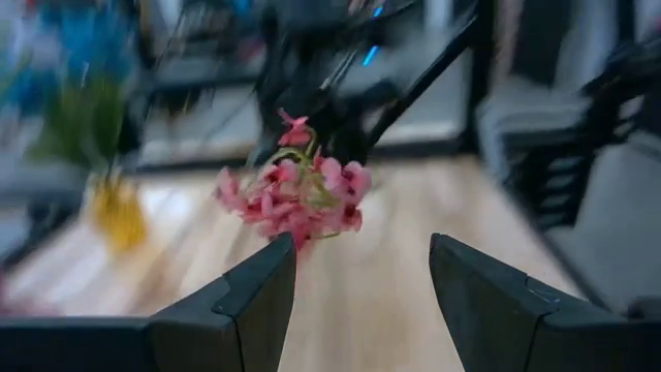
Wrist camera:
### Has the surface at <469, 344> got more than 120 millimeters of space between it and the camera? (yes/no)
no

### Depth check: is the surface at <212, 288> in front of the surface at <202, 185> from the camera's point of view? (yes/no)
yes

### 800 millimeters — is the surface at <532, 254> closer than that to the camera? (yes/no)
yes

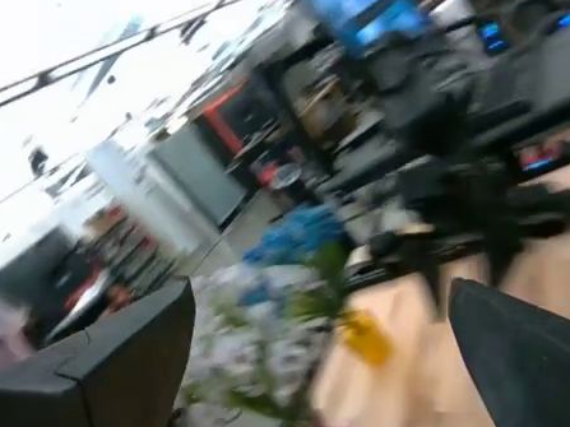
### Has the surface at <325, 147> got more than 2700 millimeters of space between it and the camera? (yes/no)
no

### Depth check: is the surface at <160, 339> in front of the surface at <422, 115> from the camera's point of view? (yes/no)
yes

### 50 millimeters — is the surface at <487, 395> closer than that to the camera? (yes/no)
no

